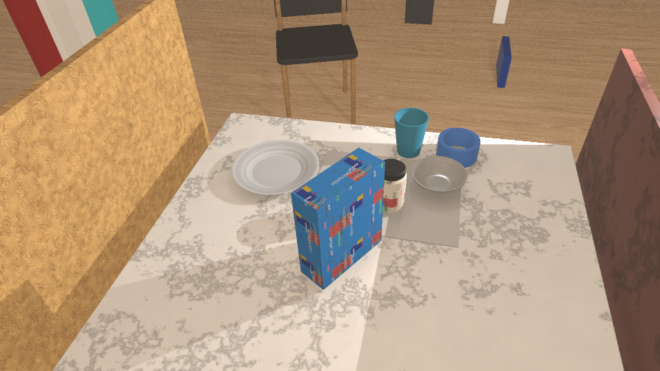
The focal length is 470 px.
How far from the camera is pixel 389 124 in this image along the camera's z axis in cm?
283.3

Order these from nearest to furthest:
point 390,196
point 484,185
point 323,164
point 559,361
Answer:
point 559,361
point 390,196
point 484,185
point 323,164

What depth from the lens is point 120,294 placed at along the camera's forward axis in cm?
88.4

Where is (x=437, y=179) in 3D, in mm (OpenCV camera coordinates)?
(246, -14, 1081)

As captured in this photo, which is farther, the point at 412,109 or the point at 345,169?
the point at 412,109

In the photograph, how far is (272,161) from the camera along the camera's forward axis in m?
1.153

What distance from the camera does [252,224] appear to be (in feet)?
3.300

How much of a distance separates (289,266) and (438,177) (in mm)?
409

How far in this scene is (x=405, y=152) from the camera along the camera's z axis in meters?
1.140

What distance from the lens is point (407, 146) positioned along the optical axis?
1122 millimetres

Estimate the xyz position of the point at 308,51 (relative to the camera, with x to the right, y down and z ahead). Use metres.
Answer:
(-0.119, -0.734, 2.585)

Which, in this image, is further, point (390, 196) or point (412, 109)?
point (412, 109)

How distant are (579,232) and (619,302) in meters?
0.153

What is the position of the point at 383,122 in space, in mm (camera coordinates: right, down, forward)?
(322, -380, 2853)

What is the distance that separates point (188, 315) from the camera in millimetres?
843

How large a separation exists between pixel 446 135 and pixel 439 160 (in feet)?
0.287

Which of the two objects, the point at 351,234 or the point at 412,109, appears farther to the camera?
the point at 412,109

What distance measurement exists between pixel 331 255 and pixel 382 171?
0.172 metres

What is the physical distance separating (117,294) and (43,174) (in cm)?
25.3

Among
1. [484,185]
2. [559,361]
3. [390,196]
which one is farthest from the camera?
[484,185]

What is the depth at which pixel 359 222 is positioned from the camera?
0.850 m

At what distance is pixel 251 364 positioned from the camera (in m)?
0.769

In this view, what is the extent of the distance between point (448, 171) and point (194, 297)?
61.2 centimetres
